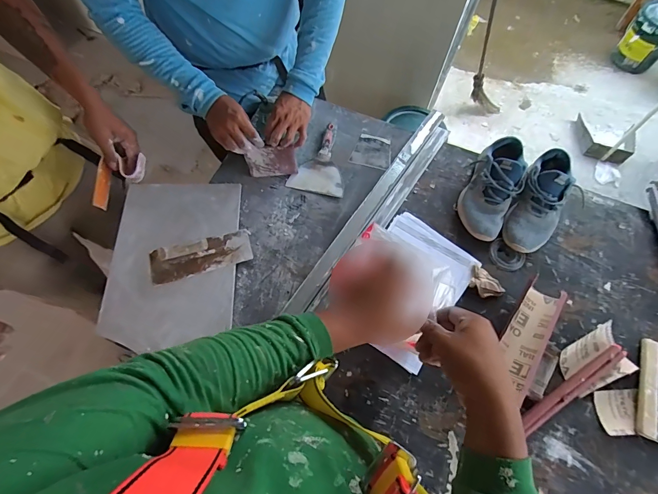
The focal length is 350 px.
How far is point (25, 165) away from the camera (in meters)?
0.67

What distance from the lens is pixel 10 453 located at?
0.21 meters

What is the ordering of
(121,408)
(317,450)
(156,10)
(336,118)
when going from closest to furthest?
(121,408), (317,450), (156,10), (336,118)

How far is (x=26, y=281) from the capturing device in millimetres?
788

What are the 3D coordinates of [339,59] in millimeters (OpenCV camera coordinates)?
(50, -855, 1616)

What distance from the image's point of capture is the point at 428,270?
550 millimetres

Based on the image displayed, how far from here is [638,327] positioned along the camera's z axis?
2.473 ft

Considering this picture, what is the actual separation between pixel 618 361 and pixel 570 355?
92 mm

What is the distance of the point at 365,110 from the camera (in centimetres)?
166.7

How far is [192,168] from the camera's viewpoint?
182.7cm

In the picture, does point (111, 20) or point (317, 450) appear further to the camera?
point (111, 20)

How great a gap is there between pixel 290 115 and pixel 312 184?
0.18m

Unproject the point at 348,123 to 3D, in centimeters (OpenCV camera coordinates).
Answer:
(5.1, -33.1, 94.7)

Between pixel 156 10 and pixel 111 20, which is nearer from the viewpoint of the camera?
pixel 111 20

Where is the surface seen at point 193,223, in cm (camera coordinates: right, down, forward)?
(-30.5, -5.3, 79.8)

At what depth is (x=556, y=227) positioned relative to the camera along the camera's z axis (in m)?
0.83

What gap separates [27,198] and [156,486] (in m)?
0.75

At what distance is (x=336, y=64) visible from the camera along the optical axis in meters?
1.63

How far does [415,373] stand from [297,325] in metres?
0.37

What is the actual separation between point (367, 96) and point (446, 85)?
41.12 inches

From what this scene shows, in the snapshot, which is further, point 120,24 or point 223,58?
point 223,58

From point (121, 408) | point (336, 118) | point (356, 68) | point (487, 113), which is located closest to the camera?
point (121, 408)

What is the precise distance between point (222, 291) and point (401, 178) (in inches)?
19.65
